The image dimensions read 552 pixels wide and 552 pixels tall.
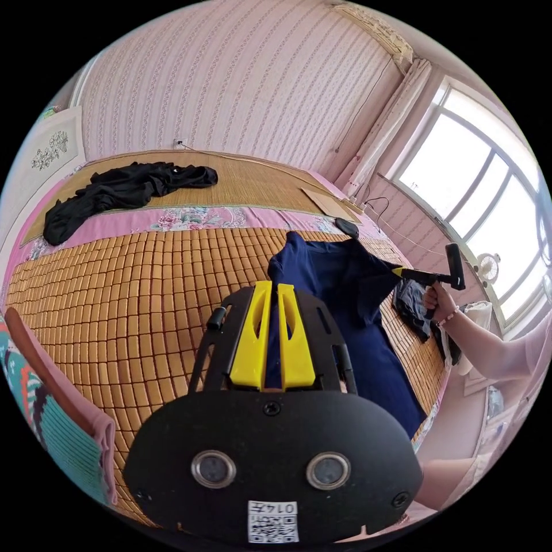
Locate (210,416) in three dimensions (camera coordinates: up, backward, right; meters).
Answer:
(-0.046, -0.041, -0.023)

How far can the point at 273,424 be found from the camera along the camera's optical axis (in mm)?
41

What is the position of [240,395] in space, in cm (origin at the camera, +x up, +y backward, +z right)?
(-4.1, -4.9, -1.4)

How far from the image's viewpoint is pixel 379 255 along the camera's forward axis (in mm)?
811

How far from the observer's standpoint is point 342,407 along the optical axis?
0.146 feet

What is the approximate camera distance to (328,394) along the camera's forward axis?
0.163 feet

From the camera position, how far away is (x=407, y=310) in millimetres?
542

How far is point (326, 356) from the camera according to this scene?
69mm

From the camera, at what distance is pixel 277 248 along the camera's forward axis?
50.4cm

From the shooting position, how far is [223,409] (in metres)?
0.044

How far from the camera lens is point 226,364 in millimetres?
65

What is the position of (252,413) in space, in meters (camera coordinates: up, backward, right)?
(-0.045, -0.044, -0.009)
